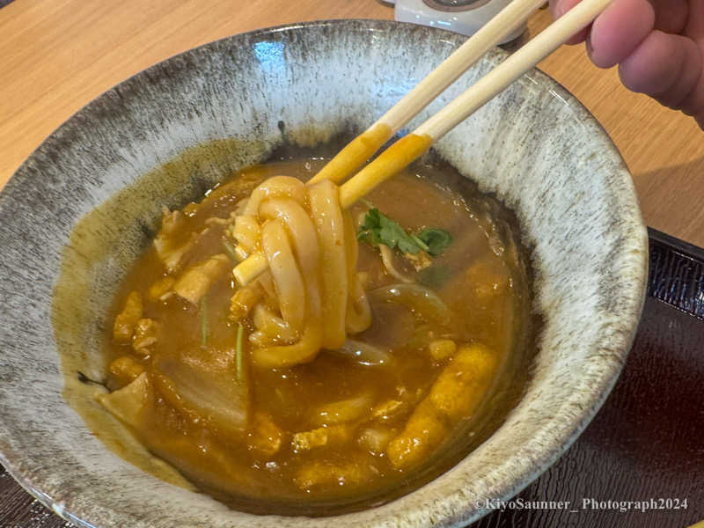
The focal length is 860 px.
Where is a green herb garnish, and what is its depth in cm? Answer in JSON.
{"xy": [400, 237], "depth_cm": 30.3}
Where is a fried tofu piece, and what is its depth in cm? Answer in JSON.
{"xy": [443, 406], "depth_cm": 25.8}
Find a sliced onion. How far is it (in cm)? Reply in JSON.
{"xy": [415, 300], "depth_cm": 28.8}
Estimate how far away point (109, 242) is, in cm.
29.8
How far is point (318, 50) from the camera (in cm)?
31.4
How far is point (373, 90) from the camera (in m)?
0.32
